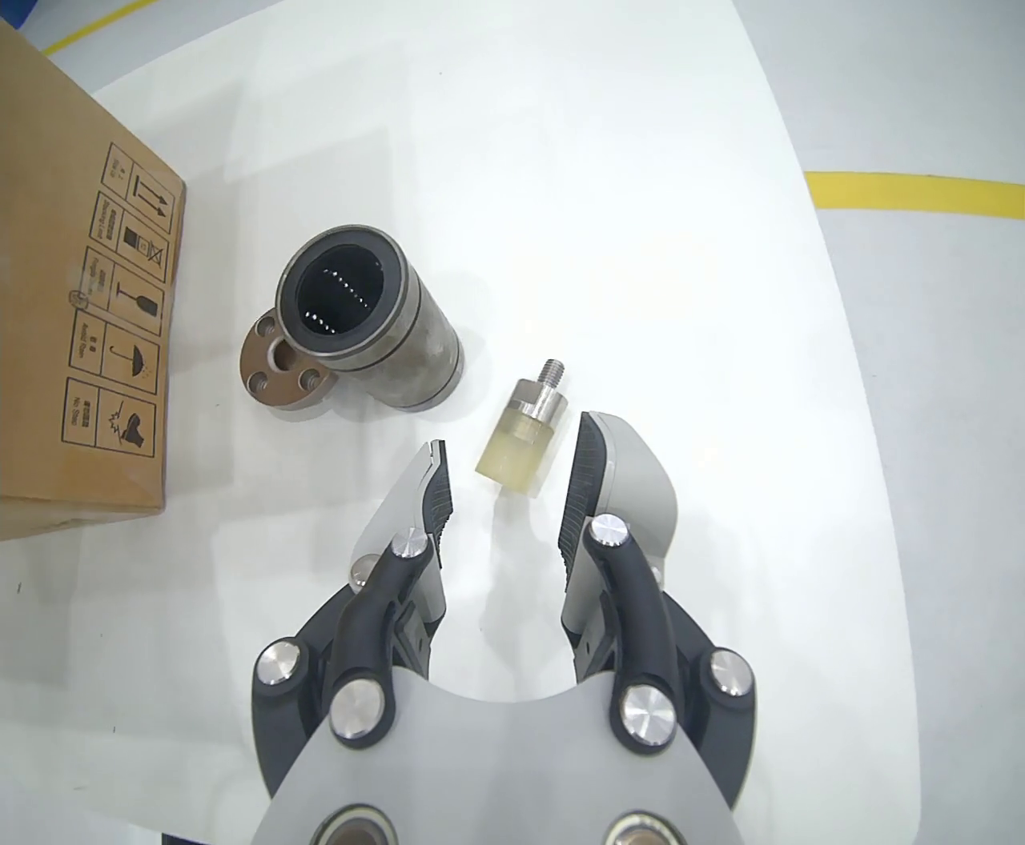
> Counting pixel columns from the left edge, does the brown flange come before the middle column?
yes
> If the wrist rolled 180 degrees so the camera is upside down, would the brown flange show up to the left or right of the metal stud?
right
